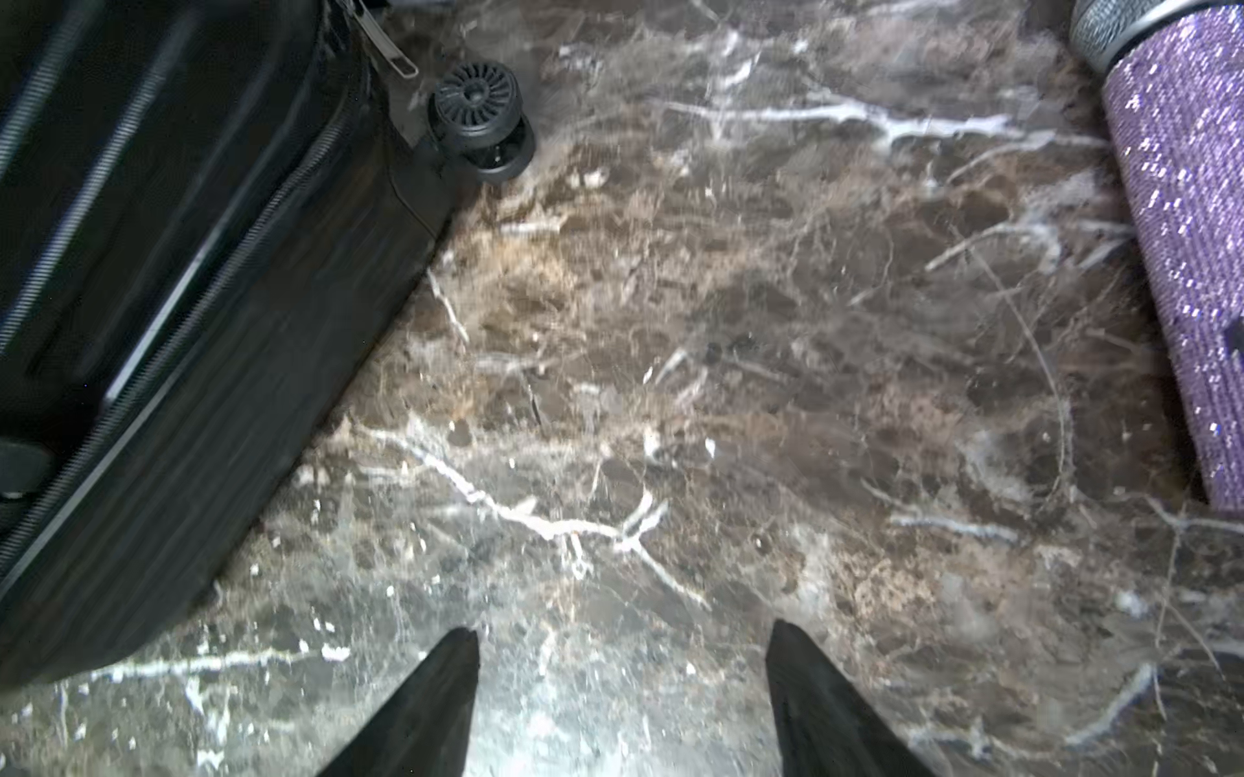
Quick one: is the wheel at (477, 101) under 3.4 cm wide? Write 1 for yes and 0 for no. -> 0
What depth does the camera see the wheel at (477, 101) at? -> 27.0 cm
